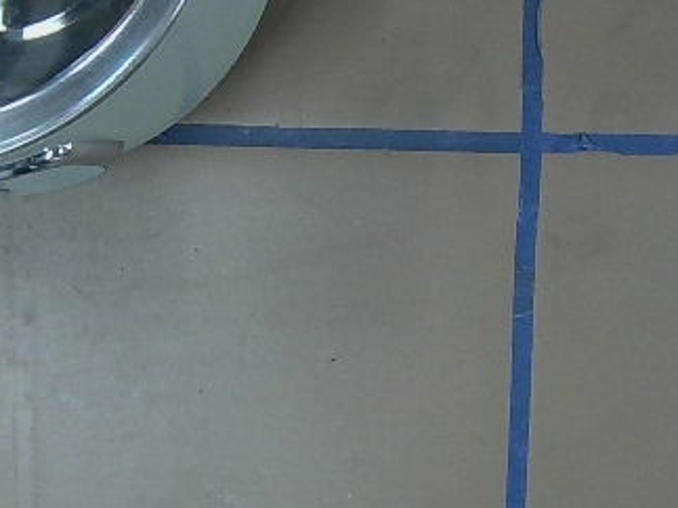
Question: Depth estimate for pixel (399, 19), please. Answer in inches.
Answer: Around 17.9 inches

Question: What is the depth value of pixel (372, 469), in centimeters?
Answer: Around 48.7 centimeters

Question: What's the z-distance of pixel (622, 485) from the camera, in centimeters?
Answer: Around 47.7 centimeters

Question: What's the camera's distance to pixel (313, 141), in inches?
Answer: Around 18.4 inches

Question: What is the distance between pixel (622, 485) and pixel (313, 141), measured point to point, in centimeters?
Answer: Around 22.9 centimeters

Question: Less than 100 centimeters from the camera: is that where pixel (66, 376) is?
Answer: Yes

